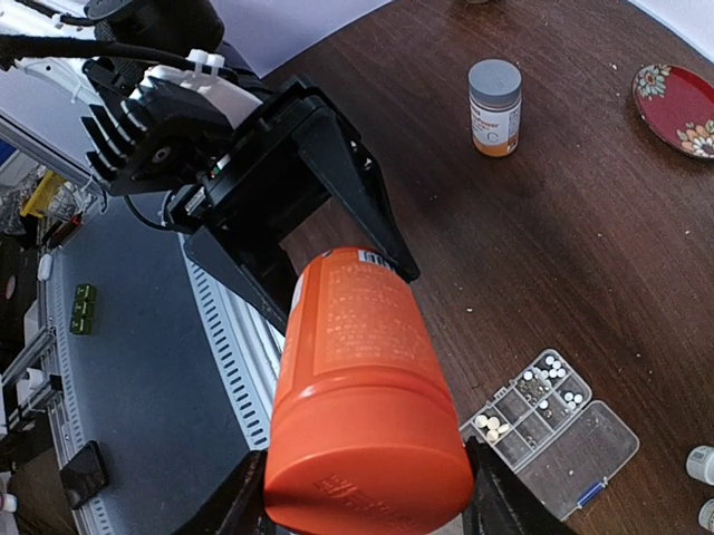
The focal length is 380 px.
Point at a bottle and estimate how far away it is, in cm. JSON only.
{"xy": [368, 457], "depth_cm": 6.8}
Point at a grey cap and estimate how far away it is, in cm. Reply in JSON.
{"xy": [494, 78], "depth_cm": 31.3}
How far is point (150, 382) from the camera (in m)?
0.453
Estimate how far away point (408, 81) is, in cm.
48.1
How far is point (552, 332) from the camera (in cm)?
33.0
